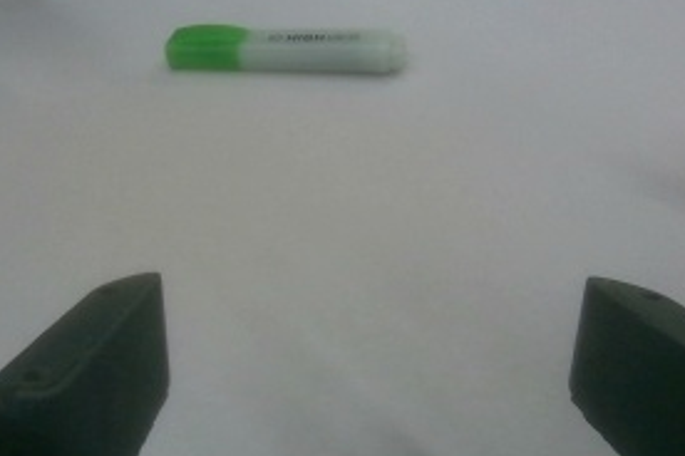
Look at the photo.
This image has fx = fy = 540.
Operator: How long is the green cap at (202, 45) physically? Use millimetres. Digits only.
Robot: 36
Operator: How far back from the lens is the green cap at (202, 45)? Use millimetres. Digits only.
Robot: 271
